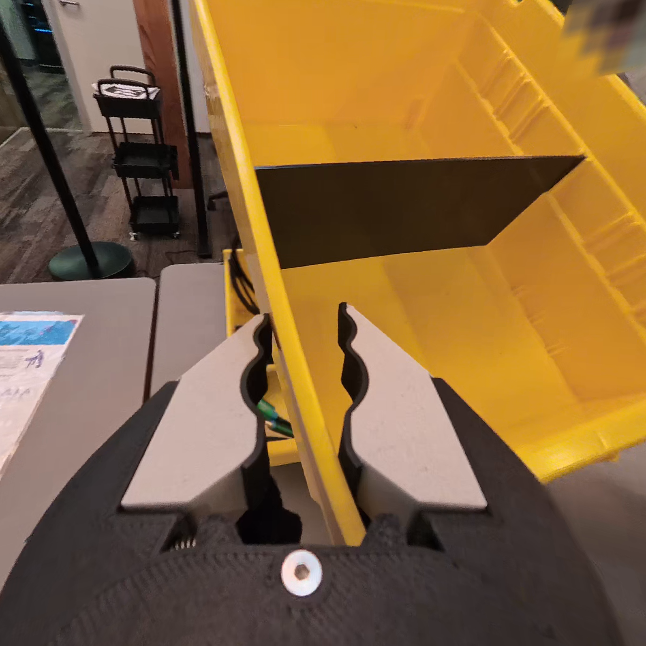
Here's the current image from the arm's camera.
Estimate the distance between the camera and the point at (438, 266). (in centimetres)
23.8 centimetres
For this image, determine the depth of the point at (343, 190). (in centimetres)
16.6 centimetres
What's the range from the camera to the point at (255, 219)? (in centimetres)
11.3 centimetres
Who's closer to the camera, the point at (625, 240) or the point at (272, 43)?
The point at (625, 240)
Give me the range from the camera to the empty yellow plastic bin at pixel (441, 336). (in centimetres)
21.5 centimetres
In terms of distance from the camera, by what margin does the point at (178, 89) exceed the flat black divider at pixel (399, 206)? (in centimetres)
194.4 centimetres
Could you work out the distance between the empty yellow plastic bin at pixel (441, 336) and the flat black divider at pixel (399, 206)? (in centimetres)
8.5 centimetres
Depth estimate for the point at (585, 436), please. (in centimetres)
15.1 centimetres
